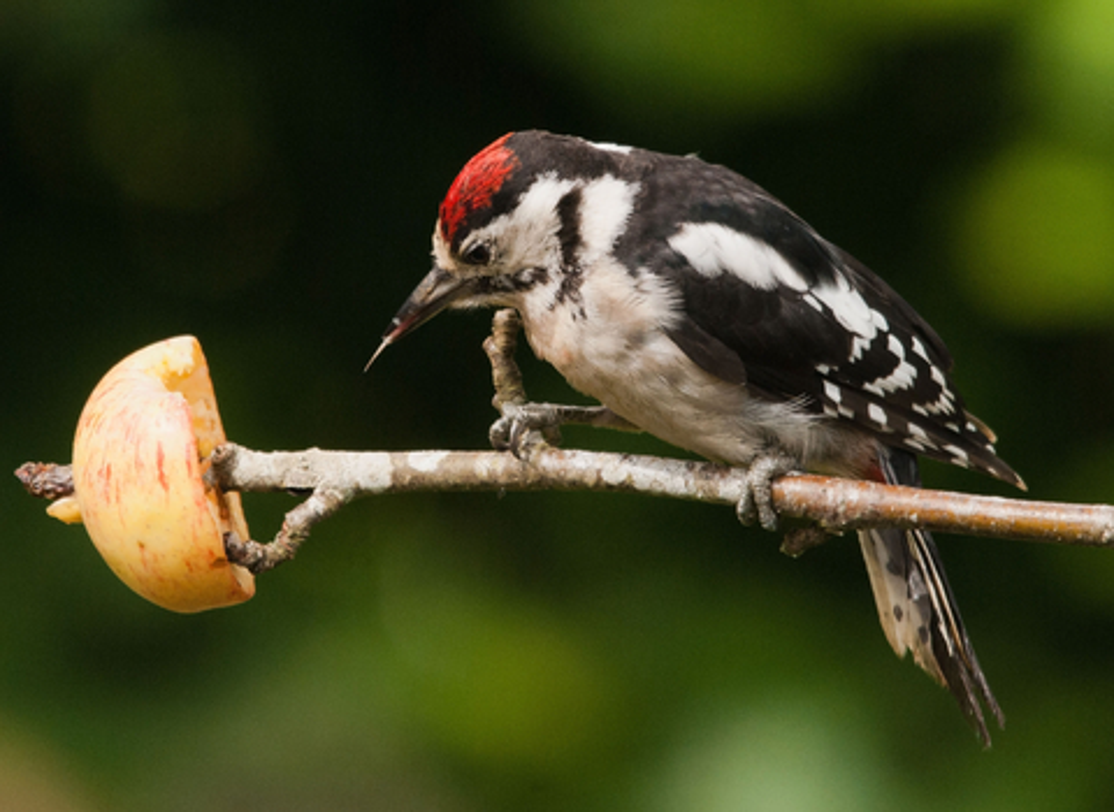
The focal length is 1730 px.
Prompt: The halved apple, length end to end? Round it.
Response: 6 cm.

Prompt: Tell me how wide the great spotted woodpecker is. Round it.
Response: 7 cm.

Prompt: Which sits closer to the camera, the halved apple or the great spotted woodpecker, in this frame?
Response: The halved apple.

